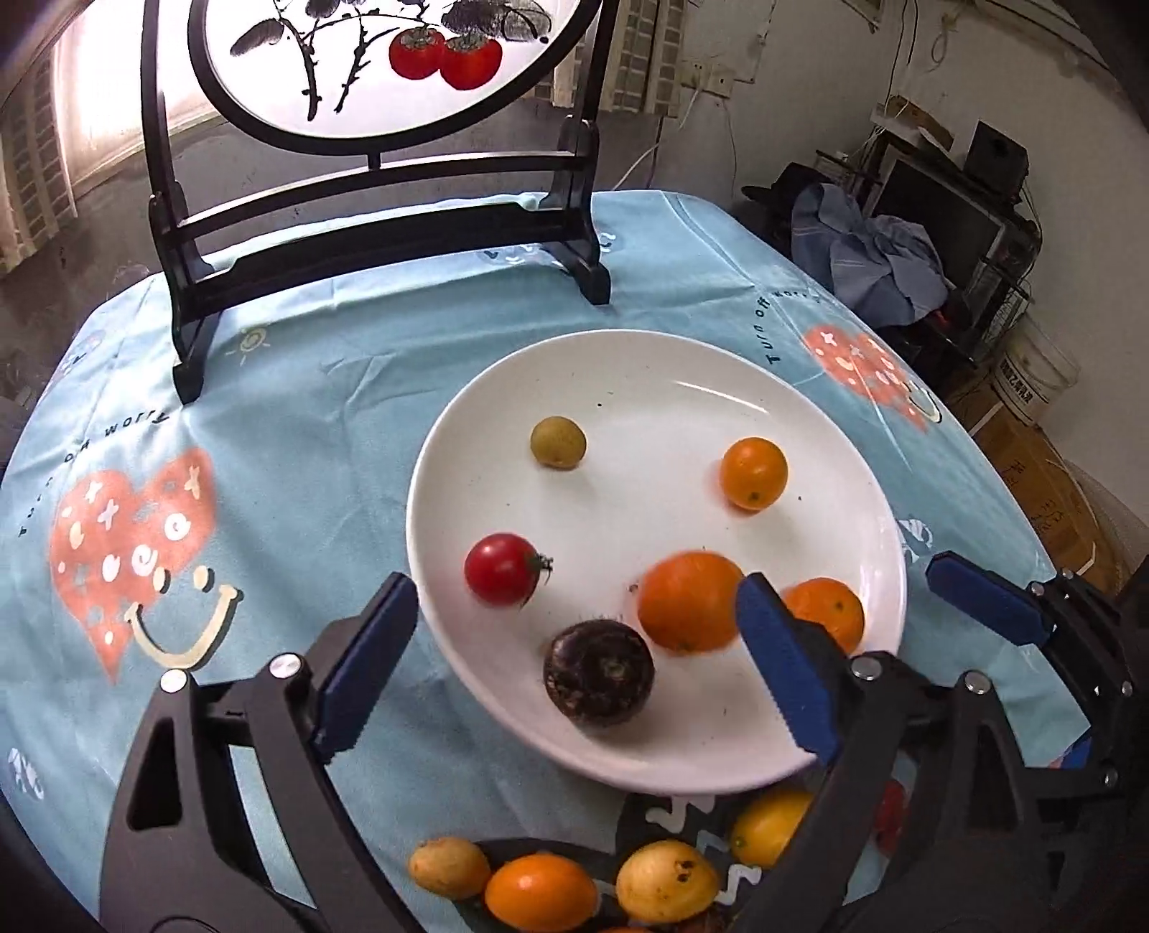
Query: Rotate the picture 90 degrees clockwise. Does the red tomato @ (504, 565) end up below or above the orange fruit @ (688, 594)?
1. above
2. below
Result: 1.
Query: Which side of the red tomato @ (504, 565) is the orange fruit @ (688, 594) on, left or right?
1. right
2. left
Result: 1.
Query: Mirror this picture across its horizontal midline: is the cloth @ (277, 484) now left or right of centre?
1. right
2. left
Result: 2.
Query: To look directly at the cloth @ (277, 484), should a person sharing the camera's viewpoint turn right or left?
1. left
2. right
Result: 1.
